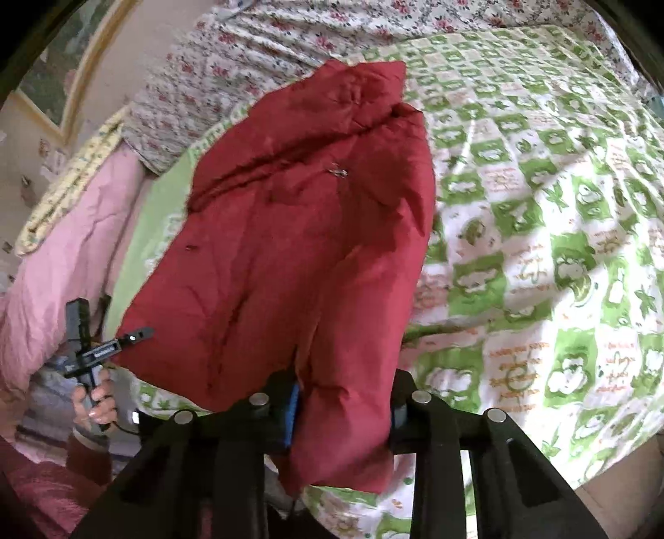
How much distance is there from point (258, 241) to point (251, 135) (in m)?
0.226

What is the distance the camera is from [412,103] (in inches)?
11.60

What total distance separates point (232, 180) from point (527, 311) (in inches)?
16.48

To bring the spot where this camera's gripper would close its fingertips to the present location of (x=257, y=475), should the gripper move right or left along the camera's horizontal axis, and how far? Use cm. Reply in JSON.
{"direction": "left", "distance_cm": 2.1}

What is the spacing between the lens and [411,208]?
0.137m

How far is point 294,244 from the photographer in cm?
23.1

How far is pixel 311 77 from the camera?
0.395 meters

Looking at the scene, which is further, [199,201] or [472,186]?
[199,201]

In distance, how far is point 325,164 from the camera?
0.265m

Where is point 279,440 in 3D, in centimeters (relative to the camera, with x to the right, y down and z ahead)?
(-1.7, 4.7, 6.5)

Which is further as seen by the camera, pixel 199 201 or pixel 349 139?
pixel 199 201

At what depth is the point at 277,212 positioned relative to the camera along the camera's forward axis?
27.7 centimetres

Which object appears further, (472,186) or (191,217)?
(191,217)

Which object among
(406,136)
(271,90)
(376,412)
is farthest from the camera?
(271,90)

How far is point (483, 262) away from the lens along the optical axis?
0.482ft

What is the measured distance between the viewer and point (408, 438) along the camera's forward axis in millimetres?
66

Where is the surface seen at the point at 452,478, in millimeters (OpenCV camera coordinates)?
(27, 46, 42)

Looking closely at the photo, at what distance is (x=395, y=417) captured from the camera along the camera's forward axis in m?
0.074

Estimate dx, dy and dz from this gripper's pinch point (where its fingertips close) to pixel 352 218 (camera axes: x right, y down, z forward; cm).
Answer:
(1.1, -8.8, 6.9)

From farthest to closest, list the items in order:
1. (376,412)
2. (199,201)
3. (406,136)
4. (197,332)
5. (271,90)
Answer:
1. (271,90)
2. (199,201)
3. (197,332)
4. (406,136)
5. (376,412)

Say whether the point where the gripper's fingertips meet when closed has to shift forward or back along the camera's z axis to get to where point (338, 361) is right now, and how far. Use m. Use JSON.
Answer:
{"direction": "back", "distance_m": 0.042}

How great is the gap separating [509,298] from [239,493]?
159 mm

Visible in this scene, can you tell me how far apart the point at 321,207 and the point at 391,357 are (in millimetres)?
180

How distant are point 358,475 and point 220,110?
0.822 meters

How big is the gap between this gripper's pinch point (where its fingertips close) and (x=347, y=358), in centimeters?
4.3

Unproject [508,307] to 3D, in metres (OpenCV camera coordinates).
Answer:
(0.103, 0.014, 0.127)

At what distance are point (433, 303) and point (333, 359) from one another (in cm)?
9.0
